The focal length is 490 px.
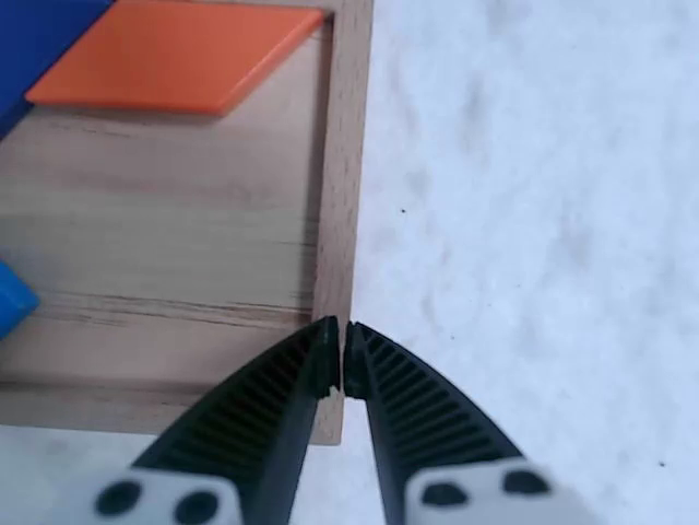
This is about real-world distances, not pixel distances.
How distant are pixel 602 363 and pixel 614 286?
22mm

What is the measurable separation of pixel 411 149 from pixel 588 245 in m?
0.06

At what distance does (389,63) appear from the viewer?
0.13 metres

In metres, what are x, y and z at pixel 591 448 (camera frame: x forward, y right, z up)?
(0.143, 0.066, -0.054)

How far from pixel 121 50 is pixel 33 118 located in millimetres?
31

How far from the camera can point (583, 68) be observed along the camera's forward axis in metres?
0.13

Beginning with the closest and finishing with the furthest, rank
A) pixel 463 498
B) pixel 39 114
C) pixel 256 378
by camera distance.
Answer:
pixel 463 498 < pixel 256 378 < pixel 39 114

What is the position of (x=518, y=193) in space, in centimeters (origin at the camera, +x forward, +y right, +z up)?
(13.3, 4.2, 1.9)

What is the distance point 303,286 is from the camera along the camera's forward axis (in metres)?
0.13

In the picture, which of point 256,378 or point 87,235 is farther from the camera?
point 87,235

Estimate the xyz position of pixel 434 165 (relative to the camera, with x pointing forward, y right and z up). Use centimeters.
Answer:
(13.2, 1.9, 2.6)

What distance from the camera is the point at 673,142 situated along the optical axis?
132 millimetres

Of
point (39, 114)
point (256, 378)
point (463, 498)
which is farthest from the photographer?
point (39, 114)

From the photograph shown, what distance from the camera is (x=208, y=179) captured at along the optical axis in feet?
0.43

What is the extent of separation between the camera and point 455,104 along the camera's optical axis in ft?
0.43

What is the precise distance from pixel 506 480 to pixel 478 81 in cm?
9.7

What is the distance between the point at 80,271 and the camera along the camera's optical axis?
0.434 ft

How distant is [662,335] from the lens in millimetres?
139

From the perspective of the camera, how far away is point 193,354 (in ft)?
0.44

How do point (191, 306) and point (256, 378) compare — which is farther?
point (191, 306)

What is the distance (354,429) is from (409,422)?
55 millimetres

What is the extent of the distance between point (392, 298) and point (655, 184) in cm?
7.7

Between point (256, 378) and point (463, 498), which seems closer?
point (463, 498)
